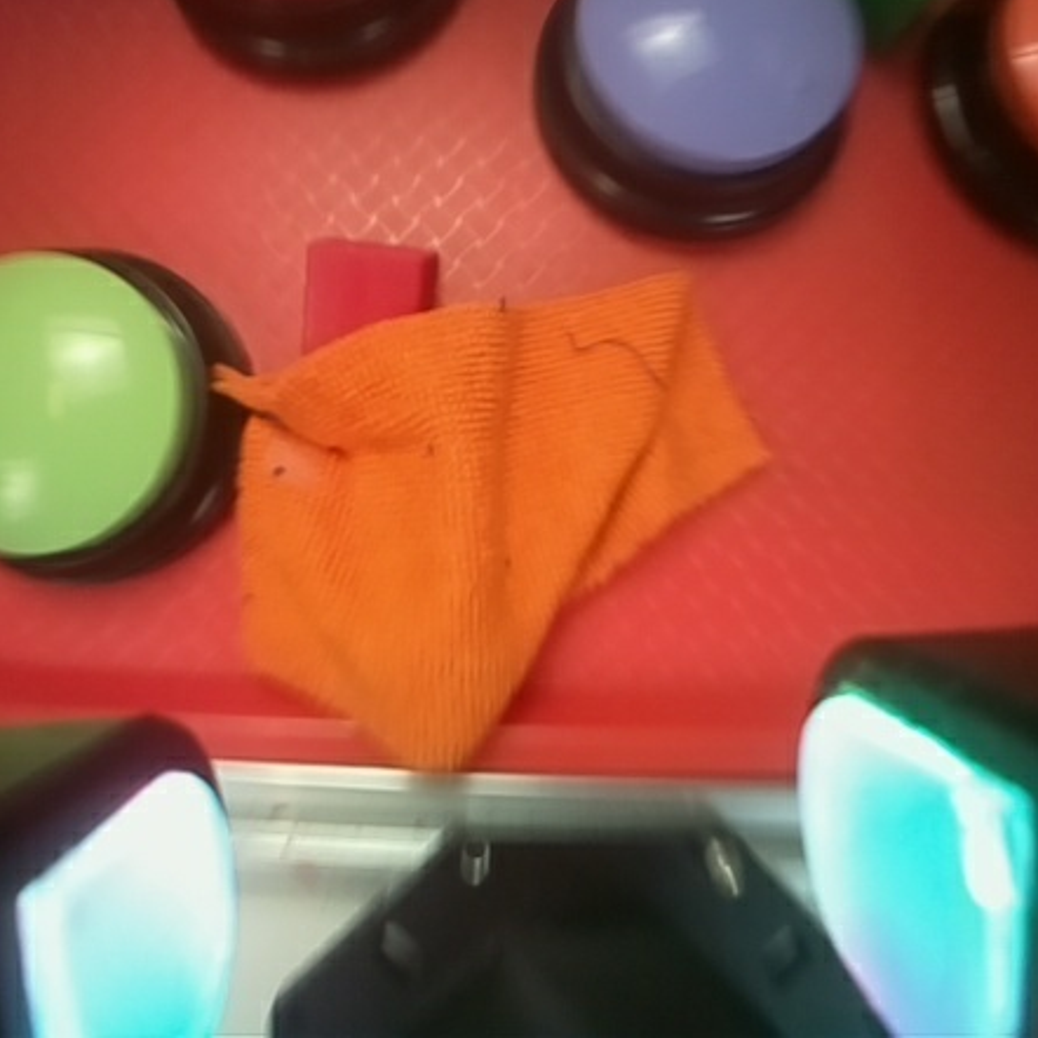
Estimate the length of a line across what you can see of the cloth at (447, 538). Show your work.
Actual span ≈ 13.2 cm
Opposite edges: (243, 568), (720, 499)
Span in the image = √((720 − 243)² + (568 − 499)²) = 482 px
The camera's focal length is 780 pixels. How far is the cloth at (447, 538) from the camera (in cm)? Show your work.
Distance = focal length × actual span ÷ span in the image = 780 × 13.2 ÷ 482 = 21.4 cm
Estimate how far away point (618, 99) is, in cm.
19.6
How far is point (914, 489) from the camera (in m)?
0.220
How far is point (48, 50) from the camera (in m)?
0.222
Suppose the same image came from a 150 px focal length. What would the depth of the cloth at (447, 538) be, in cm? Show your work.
Distance = focal length × actual span ÷ span in the image = 150 × 13.2 ÷ 482 = 4.1 cm
